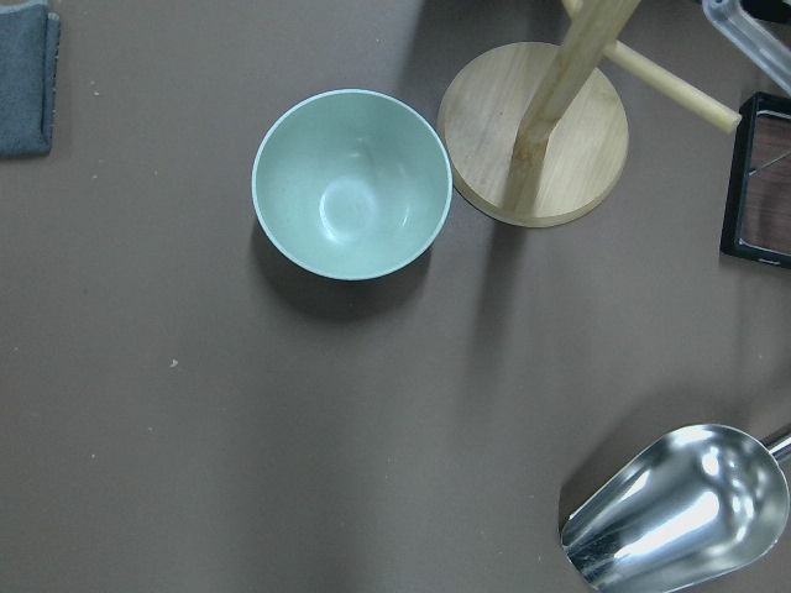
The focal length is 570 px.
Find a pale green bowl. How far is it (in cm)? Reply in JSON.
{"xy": [352, 182], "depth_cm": 43.1}
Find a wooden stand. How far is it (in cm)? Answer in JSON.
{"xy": [534, 130], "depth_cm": 41.8}
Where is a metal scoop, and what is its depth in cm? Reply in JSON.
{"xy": [696, 507], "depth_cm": 39.3}
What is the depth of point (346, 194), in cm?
43.0
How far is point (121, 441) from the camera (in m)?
0.405
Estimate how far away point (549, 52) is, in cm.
45.4
